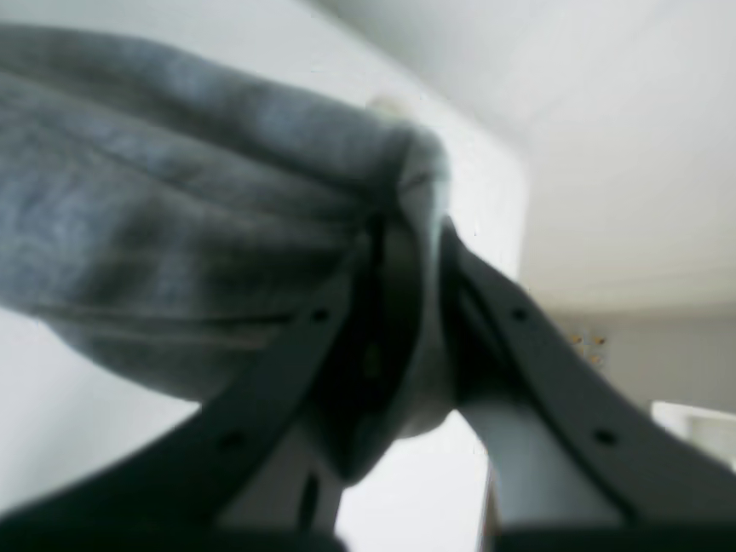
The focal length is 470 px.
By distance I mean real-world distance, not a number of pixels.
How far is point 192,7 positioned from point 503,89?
1.300ft

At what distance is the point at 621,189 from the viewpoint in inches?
29.53

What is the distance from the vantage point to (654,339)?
131.5 centimetres

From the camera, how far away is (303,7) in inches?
19.14

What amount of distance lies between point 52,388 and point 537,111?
630 mm

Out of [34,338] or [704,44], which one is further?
[704,44]

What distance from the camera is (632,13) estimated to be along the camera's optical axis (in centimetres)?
47.5

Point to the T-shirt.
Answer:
[88,209]

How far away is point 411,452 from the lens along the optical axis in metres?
0.465

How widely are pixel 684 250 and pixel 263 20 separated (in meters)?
0.855

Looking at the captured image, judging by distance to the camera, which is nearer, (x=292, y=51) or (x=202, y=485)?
(x=202, y=485)

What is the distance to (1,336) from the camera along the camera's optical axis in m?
0.320

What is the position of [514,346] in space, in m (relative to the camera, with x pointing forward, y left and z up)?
(0.074, -0.024, -0.011)

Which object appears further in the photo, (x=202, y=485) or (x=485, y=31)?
(x=485, y=31)

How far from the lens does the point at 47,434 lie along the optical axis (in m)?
0.324

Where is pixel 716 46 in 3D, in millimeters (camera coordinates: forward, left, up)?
(474, -390, 257)

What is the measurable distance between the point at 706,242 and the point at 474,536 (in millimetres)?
707

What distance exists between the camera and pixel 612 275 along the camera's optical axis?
104.6 centimetres
